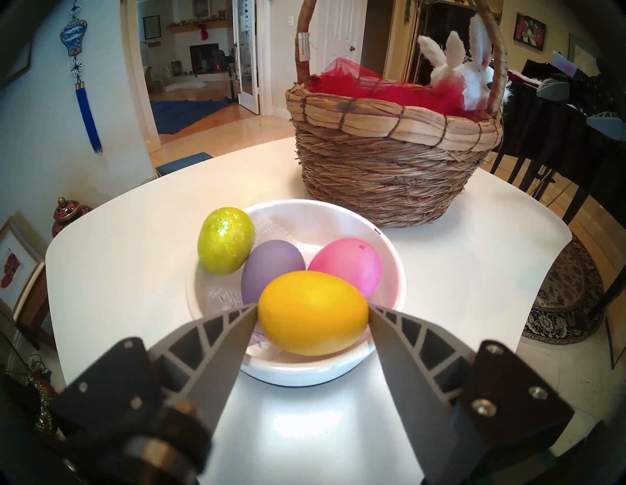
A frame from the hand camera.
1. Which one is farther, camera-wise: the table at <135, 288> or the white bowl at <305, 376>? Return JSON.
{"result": "table"}
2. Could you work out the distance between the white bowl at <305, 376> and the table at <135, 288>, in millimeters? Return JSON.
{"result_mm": 172}
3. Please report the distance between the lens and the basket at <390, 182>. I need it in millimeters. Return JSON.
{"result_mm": 216}
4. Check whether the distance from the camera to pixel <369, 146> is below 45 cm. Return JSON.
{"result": true}
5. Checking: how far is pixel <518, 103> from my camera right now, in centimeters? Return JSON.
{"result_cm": 76}
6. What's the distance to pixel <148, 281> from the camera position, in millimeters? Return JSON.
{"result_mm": 195}
